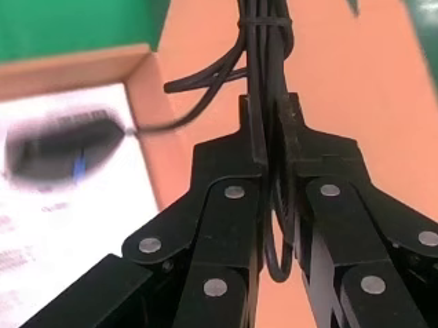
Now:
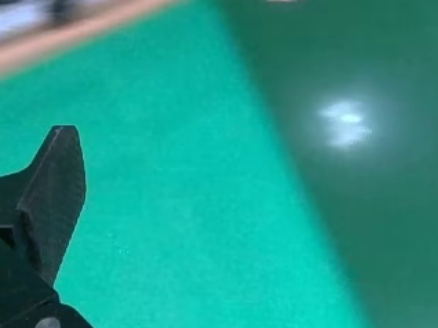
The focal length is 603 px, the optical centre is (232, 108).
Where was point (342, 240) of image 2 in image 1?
out of view
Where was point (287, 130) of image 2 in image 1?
out of view
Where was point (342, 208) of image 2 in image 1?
out of view
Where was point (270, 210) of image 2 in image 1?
out of view
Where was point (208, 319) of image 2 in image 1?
out of view
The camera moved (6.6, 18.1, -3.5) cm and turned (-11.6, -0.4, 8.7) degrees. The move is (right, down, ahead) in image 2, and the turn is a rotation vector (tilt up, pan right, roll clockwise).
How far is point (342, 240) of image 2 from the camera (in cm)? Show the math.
Same point in image 1: out of view, so can't triangulate
Estimated depth ≈ 48.0 cm
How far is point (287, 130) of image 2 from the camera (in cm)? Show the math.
Same point in image 1: out of view, so can't triangulate
Estimated depth ≈ 48.0 cm
